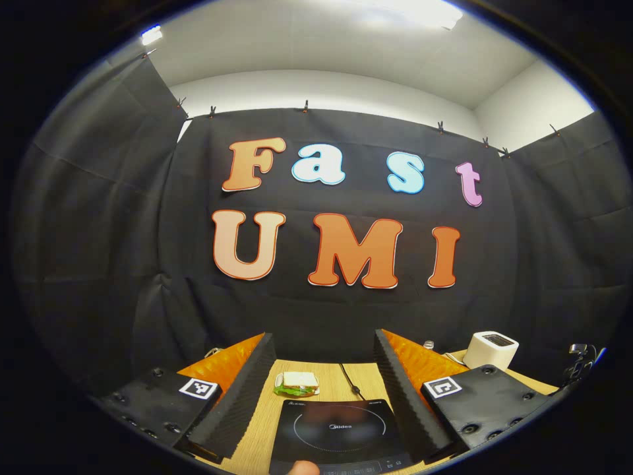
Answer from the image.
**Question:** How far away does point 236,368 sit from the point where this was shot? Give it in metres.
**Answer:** About 0.087m.

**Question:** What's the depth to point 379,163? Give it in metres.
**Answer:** About 0.855m.

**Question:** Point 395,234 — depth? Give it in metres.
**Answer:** About 0.794m.

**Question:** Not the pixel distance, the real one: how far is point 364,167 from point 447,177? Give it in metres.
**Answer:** About 0.437m.

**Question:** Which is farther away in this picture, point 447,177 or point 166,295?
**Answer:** Point 447,177.

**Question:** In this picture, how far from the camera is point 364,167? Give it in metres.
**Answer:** About 0.851m.

